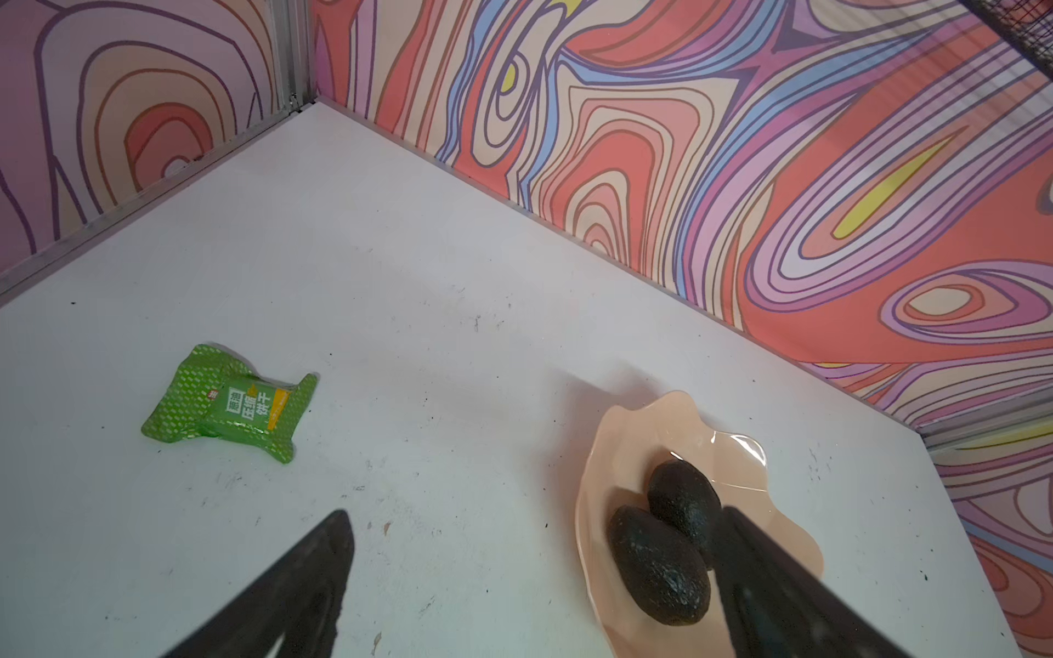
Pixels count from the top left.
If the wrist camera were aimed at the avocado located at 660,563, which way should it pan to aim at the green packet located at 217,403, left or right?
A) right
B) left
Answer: B)
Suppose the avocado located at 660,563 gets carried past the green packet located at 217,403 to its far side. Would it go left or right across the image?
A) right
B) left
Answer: B)
